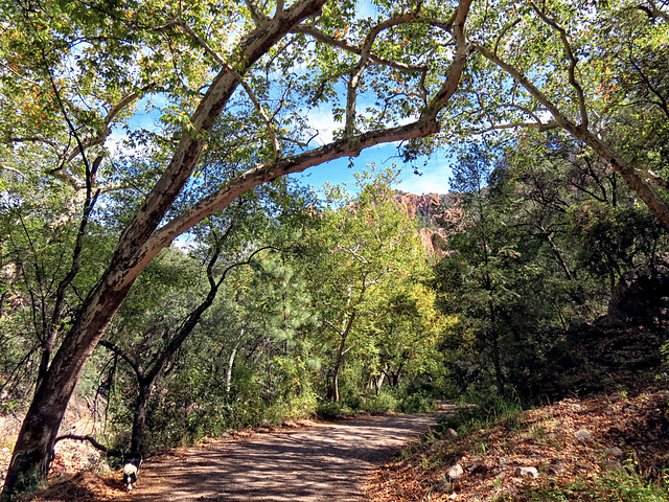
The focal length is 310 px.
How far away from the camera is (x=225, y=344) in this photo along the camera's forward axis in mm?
14766

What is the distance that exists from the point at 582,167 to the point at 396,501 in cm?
1664

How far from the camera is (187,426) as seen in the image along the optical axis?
7.94 meters

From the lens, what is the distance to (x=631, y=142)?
7.86 m

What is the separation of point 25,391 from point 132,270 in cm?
1162

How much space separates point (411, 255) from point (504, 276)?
640cm

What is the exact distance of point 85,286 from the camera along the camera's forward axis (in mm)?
8891

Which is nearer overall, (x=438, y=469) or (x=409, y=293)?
(x=438, y=469)

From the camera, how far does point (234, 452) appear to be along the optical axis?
7105 millimetres

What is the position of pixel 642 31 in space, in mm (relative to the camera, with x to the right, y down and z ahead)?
(6500, -4624, 6566)

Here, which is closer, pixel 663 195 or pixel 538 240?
pixel 663 195

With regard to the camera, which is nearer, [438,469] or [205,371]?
[438,469]

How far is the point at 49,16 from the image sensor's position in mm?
4227

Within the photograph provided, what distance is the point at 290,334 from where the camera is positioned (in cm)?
1179

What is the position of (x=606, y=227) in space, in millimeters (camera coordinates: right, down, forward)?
(8202, -708, 9367)

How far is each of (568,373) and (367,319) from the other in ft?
30.3

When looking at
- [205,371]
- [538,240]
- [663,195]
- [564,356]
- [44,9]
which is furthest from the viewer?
[538,240]

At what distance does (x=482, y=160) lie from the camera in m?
10.1

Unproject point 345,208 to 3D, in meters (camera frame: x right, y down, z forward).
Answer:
(0.55, -2.13, 15.67)

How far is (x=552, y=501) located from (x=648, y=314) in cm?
822

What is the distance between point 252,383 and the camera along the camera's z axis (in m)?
9.93

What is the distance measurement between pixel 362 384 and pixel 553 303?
13083 mm

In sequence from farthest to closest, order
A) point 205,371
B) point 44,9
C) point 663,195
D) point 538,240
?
point 538,240 > point 663,195 > point 205,371 > point 44,9
